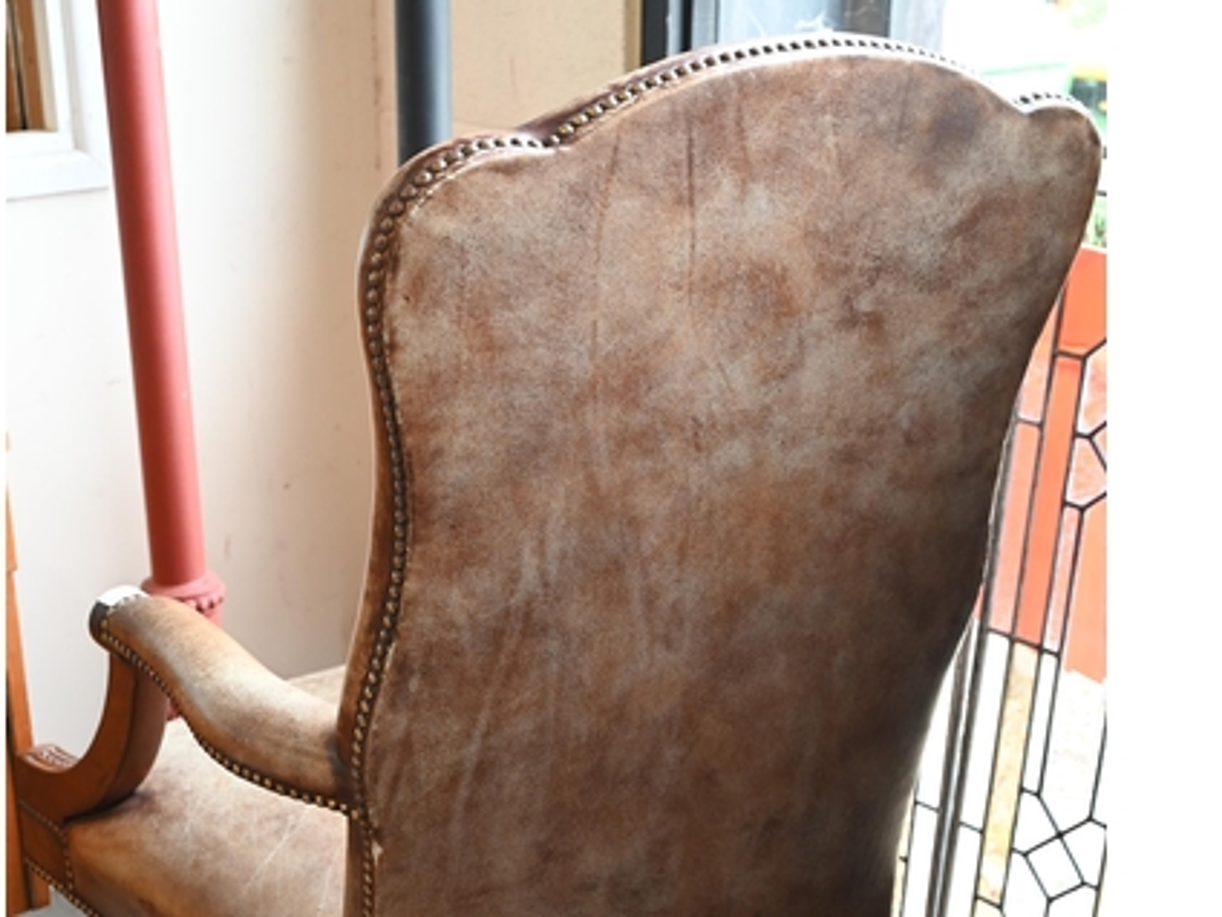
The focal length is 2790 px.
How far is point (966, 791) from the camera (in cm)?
294.9
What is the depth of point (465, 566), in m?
2.054
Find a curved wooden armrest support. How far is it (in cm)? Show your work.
Position in the image: (229, 696)
Opposite edges: (105, 595), (353, 797)
Size in the image = √((353 - 105)² + (797 - 595)²) = 320 px
Physical size ≈ 26.0 cm
Depth = focal length · physical size / size in the image = 2790 · 26.0 / 320 = 226.7 cm
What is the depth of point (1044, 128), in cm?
215.6
